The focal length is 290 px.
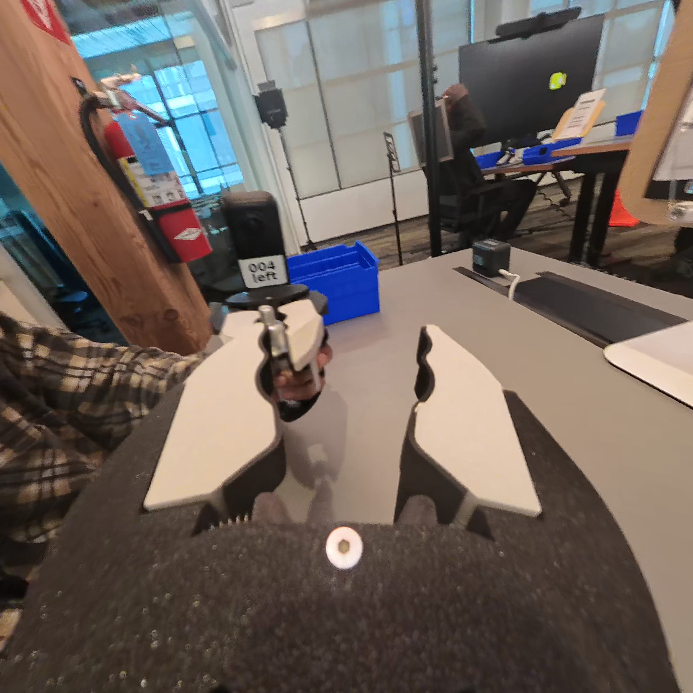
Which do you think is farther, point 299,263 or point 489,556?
point 299,263

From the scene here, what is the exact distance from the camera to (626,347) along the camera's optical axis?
1.138 feet

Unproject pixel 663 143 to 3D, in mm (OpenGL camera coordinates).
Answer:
(295, 189, -270)

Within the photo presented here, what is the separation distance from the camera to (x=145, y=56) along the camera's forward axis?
348.6cm

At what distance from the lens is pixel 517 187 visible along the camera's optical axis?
2.210 m

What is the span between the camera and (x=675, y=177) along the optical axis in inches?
10.45

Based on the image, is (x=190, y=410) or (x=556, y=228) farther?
(x=556, y=228)

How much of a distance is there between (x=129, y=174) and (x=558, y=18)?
15.863ft

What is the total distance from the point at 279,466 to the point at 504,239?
3111 mm

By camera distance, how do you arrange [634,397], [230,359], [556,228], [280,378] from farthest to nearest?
[556,228] → [634,397] → [280,378] → [230,359]

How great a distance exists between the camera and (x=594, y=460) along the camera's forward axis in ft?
0.809

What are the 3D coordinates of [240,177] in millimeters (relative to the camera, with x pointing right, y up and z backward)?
(-1556, 2478, -4270)

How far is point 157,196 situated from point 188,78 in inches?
179.74

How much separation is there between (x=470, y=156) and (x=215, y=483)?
103.68 inches

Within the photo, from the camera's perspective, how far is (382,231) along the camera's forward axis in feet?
16.172

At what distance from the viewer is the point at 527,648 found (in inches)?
1.55

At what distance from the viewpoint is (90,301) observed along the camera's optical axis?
3391mm

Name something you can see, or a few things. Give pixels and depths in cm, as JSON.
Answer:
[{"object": "grey counter", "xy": [469, 318], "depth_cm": 48.6}]
